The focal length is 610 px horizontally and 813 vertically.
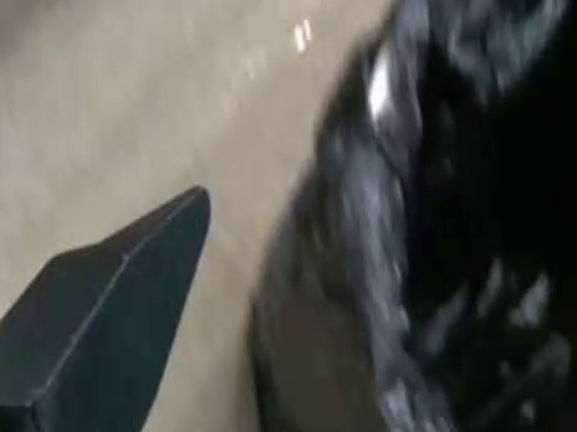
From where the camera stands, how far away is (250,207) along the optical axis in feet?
1.550

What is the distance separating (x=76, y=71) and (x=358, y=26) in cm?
23.2

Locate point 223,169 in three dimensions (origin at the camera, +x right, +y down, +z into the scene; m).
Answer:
(-0.047, -0.027, 0.481)

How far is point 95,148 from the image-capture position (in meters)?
0.470

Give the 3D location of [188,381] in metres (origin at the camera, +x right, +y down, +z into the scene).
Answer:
(-0.063, 0.081, 0.422)

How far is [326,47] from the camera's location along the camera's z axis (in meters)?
0.536

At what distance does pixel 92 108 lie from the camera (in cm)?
48.1

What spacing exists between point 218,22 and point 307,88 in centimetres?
8.5

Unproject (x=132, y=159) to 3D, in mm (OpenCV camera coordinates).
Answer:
(-110, -31, 471)

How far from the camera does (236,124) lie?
495mm

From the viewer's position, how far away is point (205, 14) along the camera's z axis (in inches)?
20.74

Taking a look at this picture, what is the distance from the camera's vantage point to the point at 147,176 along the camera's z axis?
468 millimetres

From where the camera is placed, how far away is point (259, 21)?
1.749 feet

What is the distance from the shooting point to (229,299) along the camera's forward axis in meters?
0.445
